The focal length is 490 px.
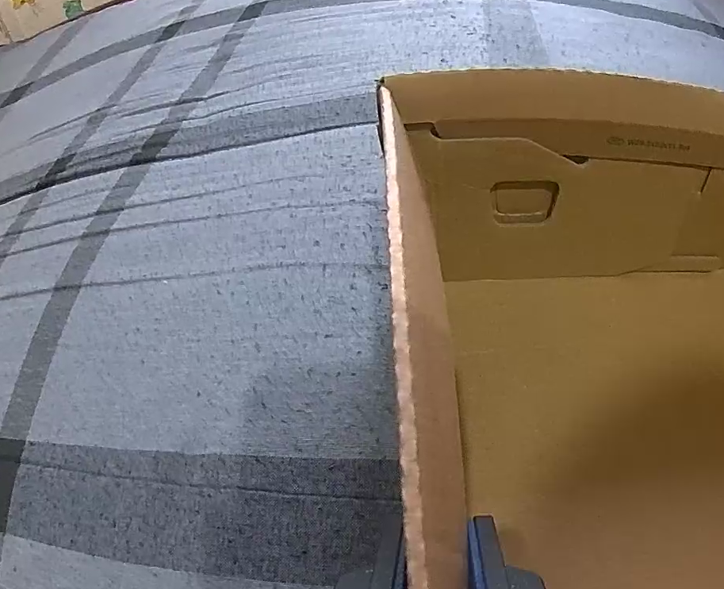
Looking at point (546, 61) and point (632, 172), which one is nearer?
point (632, 172)

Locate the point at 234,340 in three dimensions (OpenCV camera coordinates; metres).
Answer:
(-0.065, 0.022, 0.244)

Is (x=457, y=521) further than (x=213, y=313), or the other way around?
(x=213, y=313)

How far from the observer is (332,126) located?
1.170 ft

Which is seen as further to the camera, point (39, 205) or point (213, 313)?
point (39, 205)

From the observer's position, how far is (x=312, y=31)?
48.6 cm

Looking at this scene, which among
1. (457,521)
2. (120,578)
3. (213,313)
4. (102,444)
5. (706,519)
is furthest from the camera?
(213,313)

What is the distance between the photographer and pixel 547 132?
0.179 metres

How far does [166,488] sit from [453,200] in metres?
0.181

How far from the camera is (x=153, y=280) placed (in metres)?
0.283

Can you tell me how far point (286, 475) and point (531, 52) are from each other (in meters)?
0.420

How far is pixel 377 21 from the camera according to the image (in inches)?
18.96

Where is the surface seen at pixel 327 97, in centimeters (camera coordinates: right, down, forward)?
(-3.2, -16.7, 38.7)

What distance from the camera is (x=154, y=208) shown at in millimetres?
331

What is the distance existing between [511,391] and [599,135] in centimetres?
11.9

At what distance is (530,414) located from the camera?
0.643ft

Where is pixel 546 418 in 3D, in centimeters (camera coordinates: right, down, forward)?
(7.9, 5.2, 19.4)

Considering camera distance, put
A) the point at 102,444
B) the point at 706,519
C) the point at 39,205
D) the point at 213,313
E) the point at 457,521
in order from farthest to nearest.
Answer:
1. the point at 39,205
2. the point at 213,313
3. the point at 102,444
4. the point at 706,519
5. the point at 457,521

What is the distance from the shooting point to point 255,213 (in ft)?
1.002

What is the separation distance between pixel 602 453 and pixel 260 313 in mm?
179

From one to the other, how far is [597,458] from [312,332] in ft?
0.477

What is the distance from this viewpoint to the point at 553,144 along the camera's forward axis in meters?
0.183

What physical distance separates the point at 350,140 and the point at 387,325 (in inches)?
6.49
